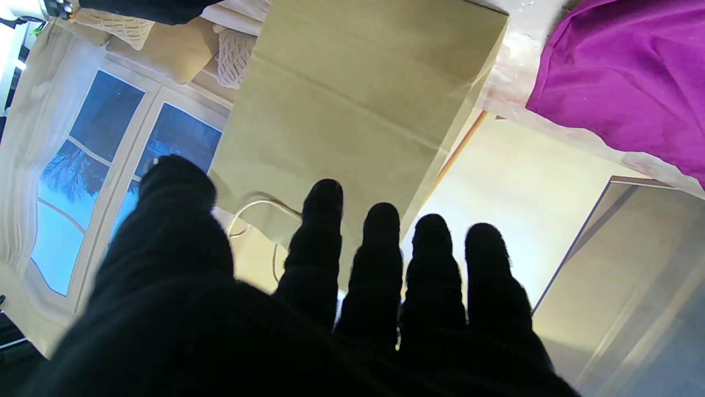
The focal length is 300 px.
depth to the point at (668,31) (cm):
14.4
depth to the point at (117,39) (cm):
79.5
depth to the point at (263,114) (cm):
29.9
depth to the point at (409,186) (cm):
25.1
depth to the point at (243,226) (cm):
31.5
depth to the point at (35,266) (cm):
77.3
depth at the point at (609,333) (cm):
56.8
